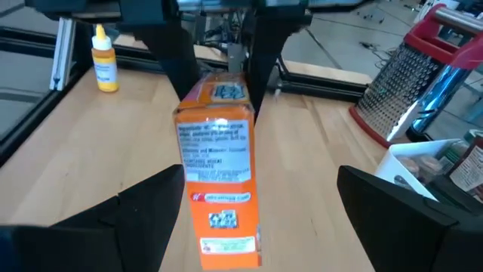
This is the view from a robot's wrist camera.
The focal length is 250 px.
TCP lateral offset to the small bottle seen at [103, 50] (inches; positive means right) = -9
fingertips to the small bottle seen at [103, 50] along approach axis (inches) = 13
